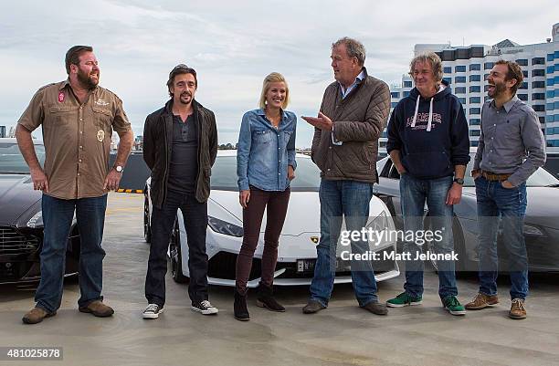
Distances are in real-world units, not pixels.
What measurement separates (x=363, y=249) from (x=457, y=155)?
1.03m

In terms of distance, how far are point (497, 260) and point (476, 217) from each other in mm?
797

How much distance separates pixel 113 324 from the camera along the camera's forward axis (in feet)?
14.1

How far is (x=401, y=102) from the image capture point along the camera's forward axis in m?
4.91

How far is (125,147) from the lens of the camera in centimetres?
473

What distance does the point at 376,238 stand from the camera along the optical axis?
5141 millimetres

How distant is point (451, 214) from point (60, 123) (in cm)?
305

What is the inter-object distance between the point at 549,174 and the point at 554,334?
290 centimetres

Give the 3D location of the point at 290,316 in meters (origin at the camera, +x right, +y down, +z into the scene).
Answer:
(0.08, 1.01, 4.57)

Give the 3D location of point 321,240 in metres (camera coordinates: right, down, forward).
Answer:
(0.33, 0.45, 4.70)

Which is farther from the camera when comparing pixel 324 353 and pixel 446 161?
pixel 446 161

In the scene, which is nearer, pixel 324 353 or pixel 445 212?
pixel 324 353

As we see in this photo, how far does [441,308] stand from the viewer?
4867 mm

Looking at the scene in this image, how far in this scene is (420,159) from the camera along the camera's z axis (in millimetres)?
4715

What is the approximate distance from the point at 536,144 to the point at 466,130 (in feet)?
1.72

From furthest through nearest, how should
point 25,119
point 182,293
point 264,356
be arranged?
point 182,293 → point 25,119 → point 264,356

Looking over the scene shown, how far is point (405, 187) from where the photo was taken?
16.2ft

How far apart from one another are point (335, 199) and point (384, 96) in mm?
881

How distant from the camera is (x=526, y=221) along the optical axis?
536cm

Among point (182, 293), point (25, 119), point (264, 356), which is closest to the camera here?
point (264, 356)

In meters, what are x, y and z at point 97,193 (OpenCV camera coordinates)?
(-1.36, 0.07, 4.49)

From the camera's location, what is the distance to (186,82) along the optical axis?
4492 mm
